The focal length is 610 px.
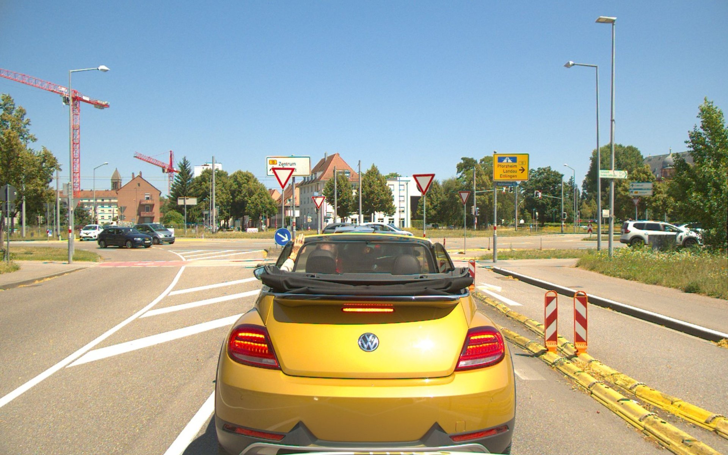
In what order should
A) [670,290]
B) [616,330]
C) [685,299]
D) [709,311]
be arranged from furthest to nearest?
[670,290], [685,299], [709,311], [616,330]

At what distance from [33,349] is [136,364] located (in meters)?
2.01

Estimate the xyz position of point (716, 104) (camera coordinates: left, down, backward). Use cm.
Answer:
(-1350, -442, -2387)

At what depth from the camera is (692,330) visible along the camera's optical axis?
30.1 ft

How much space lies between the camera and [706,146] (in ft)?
77.6

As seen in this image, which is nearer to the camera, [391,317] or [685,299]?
[391,317]

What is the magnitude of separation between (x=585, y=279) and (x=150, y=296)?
35.9 feet

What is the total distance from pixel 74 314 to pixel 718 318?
1105 centimetres

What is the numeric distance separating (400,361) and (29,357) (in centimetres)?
606

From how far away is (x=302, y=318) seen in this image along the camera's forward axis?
3410 millimetres

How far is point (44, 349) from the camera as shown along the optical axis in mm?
7978

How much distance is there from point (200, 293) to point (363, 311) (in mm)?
11459

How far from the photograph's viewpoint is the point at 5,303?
44.2ft

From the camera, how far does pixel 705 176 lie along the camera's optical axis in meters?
24.6

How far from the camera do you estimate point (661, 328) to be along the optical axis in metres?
9.42

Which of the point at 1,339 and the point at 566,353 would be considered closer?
the point at 566,353

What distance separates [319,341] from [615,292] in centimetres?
1147

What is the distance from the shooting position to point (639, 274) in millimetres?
15885

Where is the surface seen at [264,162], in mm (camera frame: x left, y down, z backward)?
(4344, -2406, -25228)

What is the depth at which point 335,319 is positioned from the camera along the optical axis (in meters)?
3.37

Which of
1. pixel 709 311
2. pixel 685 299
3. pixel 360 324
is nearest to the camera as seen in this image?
pixel 360 324

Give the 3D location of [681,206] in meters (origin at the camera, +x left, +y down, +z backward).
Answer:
(-12.33, -0.65, -24.25)

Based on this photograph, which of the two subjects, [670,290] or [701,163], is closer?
[670,290]
